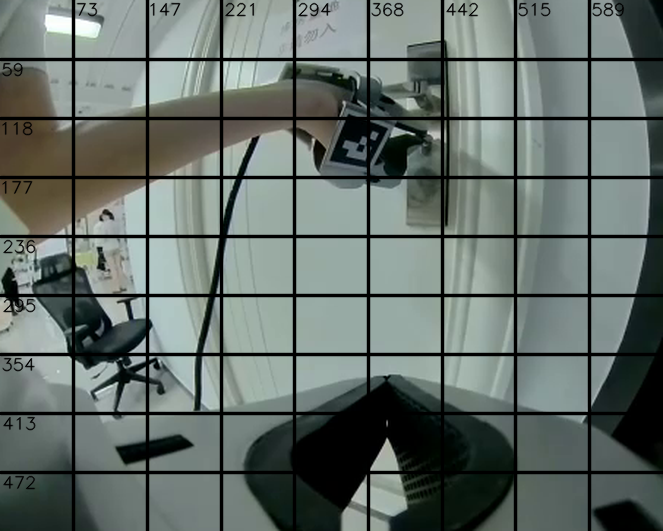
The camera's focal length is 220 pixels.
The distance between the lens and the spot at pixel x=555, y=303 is 8.1 inches.
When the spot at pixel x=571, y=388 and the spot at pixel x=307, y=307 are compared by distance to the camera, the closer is the spot at pixel x=571, y=388.
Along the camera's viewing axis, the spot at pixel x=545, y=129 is 6.9 inches out.
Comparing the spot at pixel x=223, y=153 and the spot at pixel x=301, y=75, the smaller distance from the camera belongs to the spot at pixel x=301, y=75.
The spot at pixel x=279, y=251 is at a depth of 21.4 inches.
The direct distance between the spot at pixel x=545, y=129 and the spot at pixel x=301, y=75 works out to 12.2 inches.
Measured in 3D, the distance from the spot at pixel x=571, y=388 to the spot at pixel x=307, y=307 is 21.8 inches.
